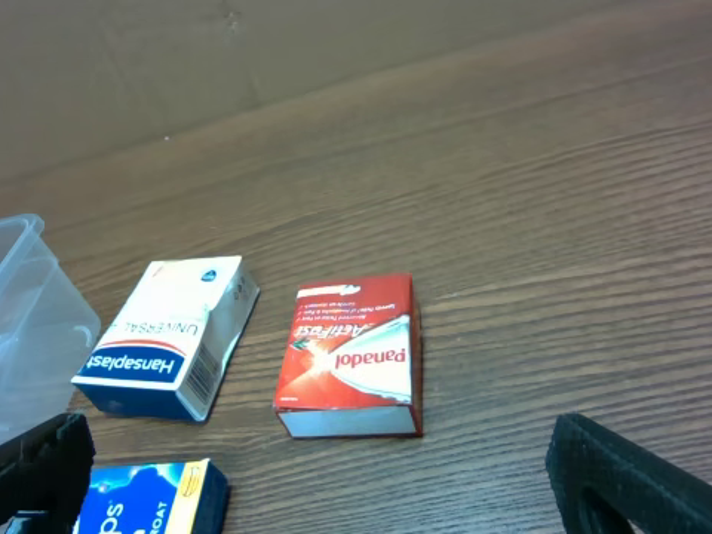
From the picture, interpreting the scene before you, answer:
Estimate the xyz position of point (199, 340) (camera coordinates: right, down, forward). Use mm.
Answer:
(-92, 43, 274)

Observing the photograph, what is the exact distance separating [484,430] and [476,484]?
0.027m

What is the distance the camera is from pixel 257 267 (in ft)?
1.213

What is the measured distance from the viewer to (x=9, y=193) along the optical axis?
0.591 m

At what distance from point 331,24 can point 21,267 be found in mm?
423

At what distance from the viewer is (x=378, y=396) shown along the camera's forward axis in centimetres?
23.1

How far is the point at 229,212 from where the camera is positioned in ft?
1.427

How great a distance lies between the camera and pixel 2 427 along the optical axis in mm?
257

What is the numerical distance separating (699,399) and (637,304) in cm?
5.8

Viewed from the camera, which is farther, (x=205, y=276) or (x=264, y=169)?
(x=264, y=169)

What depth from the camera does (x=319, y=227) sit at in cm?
38.7

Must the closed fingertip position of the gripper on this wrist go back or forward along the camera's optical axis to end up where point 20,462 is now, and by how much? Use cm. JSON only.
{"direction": "back", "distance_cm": 2.4}

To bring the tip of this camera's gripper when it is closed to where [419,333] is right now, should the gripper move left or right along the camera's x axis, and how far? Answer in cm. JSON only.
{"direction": "right", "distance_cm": 4.5}

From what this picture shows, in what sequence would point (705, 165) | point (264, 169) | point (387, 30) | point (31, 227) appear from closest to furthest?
point (31, 227) → point (705, 165) → point (264, 169) → point (387, 30)

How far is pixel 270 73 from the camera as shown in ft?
1.875

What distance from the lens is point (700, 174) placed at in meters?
0.335

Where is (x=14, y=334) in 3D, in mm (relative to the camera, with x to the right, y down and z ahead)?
(-207, 41, 273)

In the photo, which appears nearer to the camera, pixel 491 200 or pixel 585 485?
pixel 585 485

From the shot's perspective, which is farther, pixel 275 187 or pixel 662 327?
pixel 275 187

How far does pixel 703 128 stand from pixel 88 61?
611 mm

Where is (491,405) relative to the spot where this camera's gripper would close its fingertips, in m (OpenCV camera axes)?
(0.077, 0.036, 0.155)

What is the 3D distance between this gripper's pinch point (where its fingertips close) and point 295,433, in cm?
17.1

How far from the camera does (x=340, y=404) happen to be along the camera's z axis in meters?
0.233

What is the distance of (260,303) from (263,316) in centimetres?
1.3

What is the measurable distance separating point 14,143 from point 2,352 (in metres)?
0.467

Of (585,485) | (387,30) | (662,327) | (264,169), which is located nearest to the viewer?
(585,485)

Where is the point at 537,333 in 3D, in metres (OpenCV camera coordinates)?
(0.099, 0.036, 0.275)
